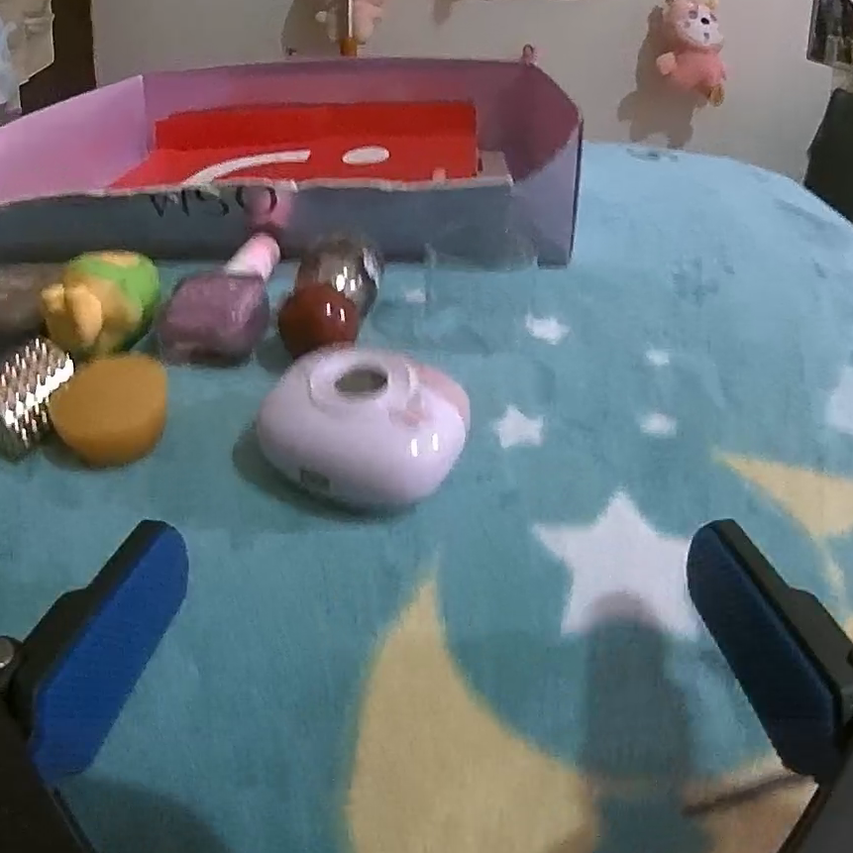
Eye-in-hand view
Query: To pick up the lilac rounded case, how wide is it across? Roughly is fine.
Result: 49mm
